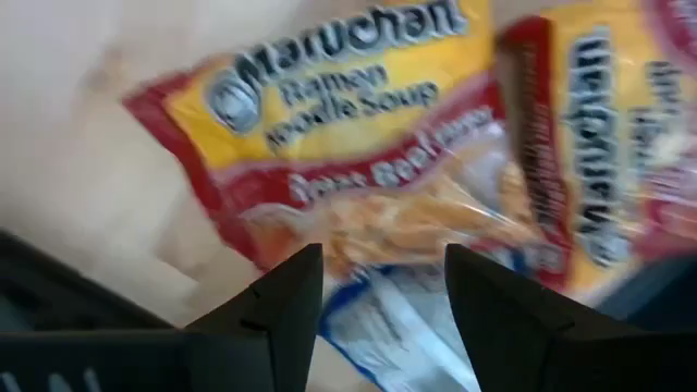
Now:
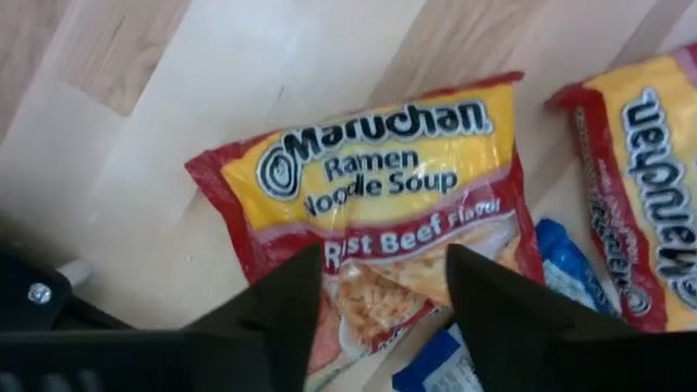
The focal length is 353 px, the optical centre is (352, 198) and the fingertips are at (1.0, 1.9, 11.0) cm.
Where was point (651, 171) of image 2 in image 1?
[587, 120]
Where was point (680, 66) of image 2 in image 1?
[633, 5]
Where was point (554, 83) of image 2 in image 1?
[509, 16]
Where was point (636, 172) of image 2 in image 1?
[573, 120]
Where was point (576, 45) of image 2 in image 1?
out of view
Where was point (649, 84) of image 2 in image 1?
[602, 21]
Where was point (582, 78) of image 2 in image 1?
[539, 8]
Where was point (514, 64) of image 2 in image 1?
out of view
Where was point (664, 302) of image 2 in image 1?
[574, 259]
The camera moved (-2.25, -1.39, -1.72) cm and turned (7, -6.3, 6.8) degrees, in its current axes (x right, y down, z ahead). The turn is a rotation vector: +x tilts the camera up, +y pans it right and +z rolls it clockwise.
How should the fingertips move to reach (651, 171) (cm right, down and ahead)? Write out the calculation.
Match in image 1: (587, 120)
Lens distortion: small
With the camera's turn undone = (587, 120) rotated by (-7, 6.3, -6.8) degrees = (631, 129)
Disparity in y = 129 - 171 = -42 px
Pixels from centre = 129 - 198 = -69 px
Depth = (focal length * move down - pixels from centre * move ahead) / disparity = (353 * (-1.39) - (-69) * (-1.72)) / (-42) = (-490.67 - 118.68) / (-42) = -609.35 / (-42) = 14.5 cm
Right of the camera ≈ 12.5 cm
Down from the camera ≈ -1.1 cm
From the fingertips = (right, down, depth) - fingertips = (12.5, -1.1, 14.5) - (1.0, 1.9, 11.0) = (11.5, -3.0, 3.5) cm
Between the fingers? no
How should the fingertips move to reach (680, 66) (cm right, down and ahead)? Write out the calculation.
Match in image 1: (633, 5)
Lens distortion: small
With the camera's turn undone = (633, 5) rotated by (-7, 6.3, -6.8) degrees = (657, 9)
Disparity in y = 9 - 66 = -57 px
Pixels from centre = 9 - 198 = -189 px
Depth = (focal length * move down - pixels from centre * move ahead) / disparity = (353 * (-1.39) - (-189) * (-1.72)) / (-57) = (-490.67 - 325.08) / (-57) = -815.75 / (-57) = 14.3 cm
Right of the camera ≈ 13.5 cm
Down from the camera ≈ -5.4 cm
From the fingertips = (right, down, depth) - fingertips = (13.5, -5.4, 14.3) - (1.0, 1.9, 11.0) = (12.5, -7.3, 3.3) cm
Between the fingers? no
